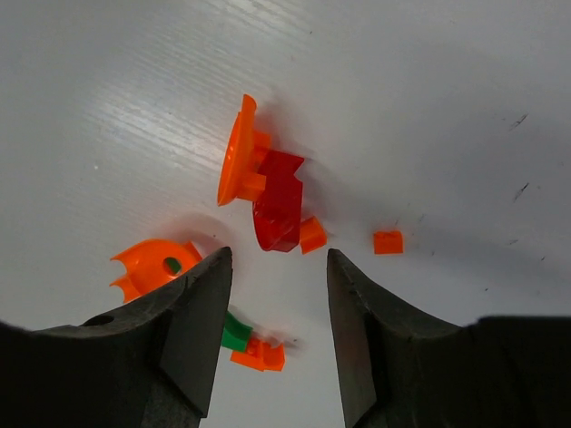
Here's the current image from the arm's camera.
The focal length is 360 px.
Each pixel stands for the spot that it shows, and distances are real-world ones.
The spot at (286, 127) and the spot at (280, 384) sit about 18 cm from each other.
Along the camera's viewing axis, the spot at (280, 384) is 26 cm out.
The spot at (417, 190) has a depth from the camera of 19 cm.
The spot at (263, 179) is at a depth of 17 cm.
